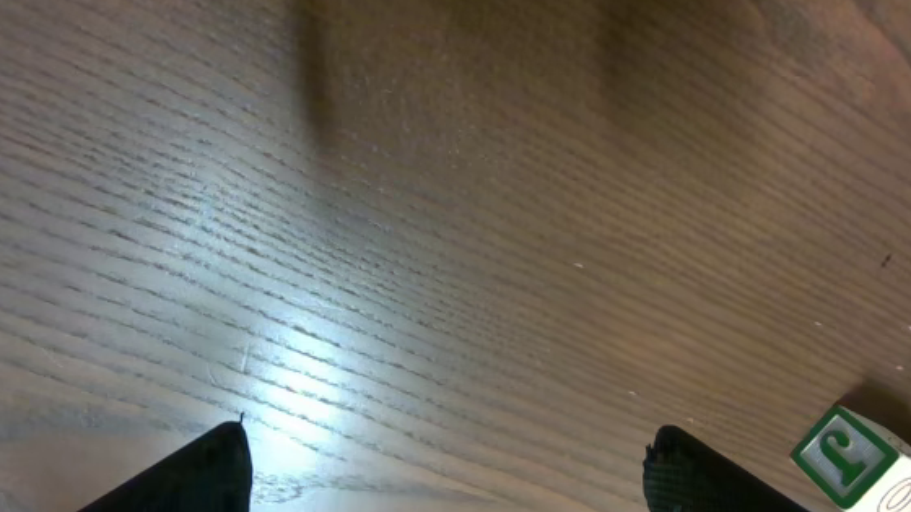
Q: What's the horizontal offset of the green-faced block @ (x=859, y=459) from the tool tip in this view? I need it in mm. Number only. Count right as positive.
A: 152
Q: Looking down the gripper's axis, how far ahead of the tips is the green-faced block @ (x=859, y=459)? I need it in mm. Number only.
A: 72
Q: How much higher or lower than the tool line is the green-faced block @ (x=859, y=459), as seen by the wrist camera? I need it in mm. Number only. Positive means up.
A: -77
